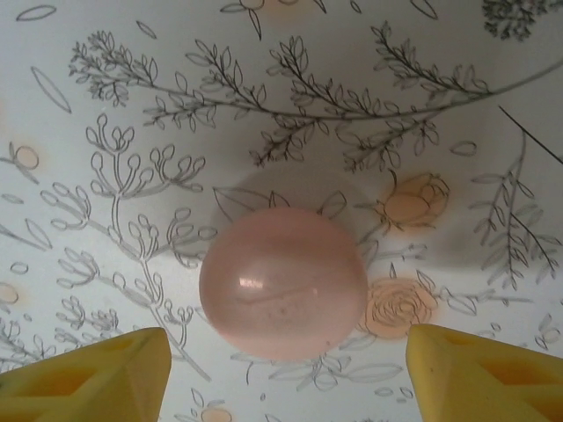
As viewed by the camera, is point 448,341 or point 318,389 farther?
point 318,389

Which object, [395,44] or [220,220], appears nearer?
[395,44]

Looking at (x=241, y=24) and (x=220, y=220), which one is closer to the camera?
(x=241, y=24)

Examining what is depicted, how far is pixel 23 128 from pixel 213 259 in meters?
0.068

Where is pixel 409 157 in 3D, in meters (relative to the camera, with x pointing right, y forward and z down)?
(0.036, 0.098, -0.015)

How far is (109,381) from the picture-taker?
65 millimetres

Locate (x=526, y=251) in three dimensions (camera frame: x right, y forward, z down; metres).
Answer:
(0.077, 0.108, 0.013)

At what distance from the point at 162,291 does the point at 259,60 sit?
3.23 inches

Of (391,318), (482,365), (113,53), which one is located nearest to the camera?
(482,365)

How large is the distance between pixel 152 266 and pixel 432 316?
0.321ft

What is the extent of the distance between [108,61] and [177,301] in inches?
3.08

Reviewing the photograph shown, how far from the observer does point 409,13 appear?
0.084 metres

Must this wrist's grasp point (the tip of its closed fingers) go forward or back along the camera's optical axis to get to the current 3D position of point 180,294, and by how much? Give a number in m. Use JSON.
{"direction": "forward", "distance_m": 0.026}

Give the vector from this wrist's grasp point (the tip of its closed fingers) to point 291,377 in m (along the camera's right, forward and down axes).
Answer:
(0.002, 0.039, 0.029)

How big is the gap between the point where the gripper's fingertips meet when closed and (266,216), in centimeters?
3.5

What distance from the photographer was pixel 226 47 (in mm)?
89

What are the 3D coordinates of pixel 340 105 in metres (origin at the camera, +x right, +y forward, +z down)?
(0.015, 0.093, -0.029)

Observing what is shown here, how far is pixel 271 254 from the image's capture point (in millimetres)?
88

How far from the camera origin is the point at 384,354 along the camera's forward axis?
127mm

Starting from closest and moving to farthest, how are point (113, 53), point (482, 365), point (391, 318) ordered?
point (482, 365) < point (113, 53) < point (391, 318)

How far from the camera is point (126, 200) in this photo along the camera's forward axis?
0.349ft

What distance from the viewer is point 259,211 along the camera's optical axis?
10.2 centimetres

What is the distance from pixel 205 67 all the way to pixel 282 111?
2.3 centimetres

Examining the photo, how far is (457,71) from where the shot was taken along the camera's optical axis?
0.291 ft

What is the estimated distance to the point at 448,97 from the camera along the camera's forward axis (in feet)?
0.299

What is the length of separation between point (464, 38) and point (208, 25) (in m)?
0.065

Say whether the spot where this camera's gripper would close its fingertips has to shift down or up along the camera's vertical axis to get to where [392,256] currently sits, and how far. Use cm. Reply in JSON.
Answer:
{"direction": "up", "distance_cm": 2.1}
